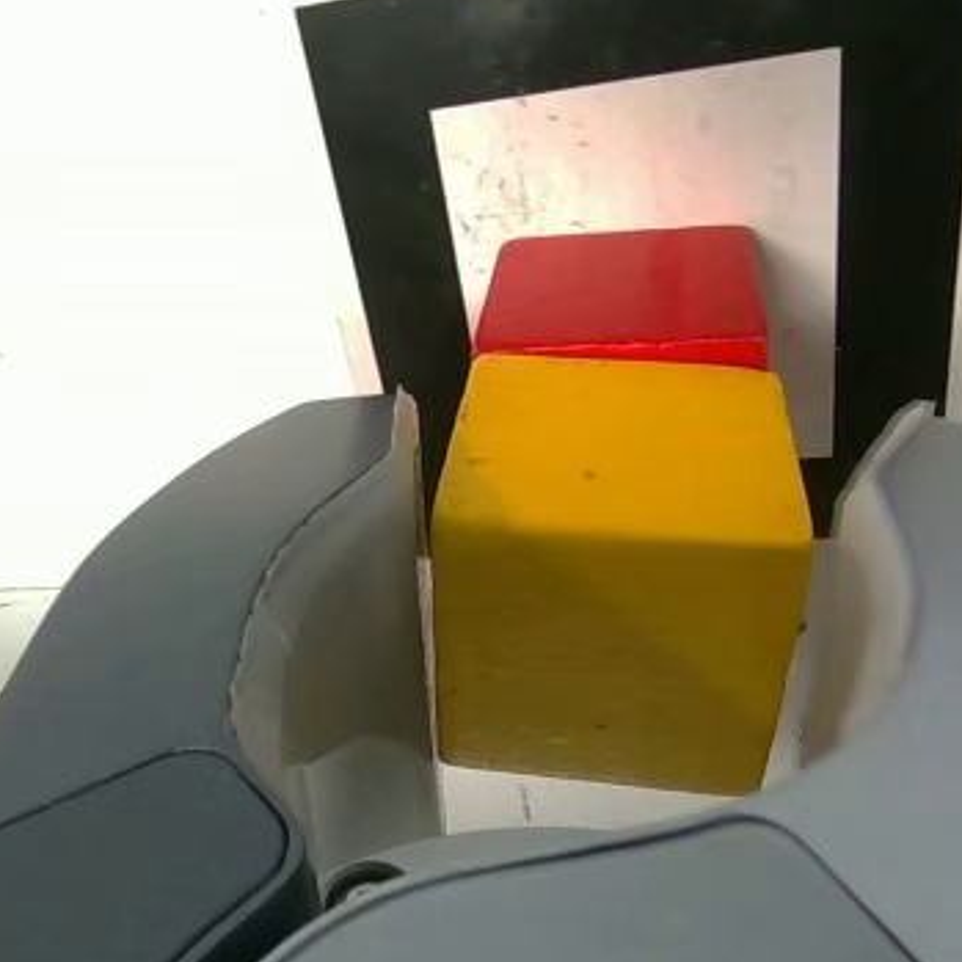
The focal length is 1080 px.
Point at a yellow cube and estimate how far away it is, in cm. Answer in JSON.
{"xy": [621, 563], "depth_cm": 11.4}
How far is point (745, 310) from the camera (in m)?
0.148
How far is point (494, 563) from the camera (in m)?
0.117
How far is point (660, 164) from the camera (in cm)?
16.9
